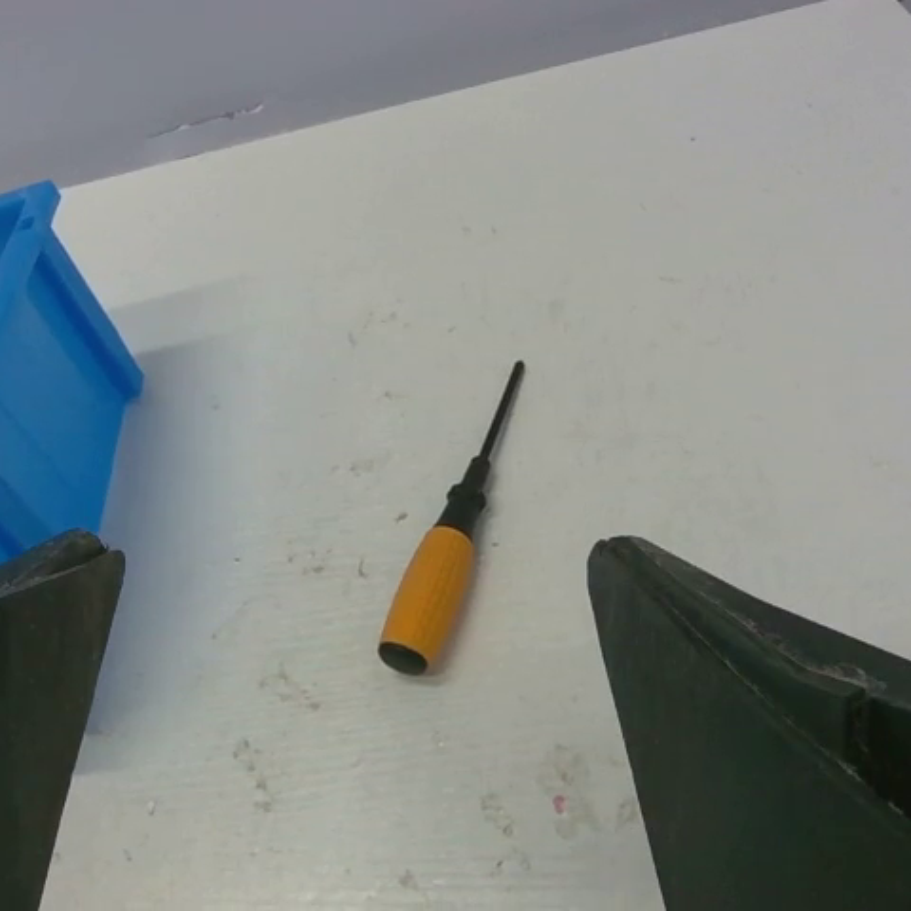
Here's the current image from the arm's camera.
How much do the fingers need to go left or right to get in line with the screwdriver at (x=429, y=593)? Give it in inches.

Right: 1.0 inches

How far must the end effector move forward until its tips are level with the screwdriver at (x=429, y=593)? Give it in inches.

2.7 inches

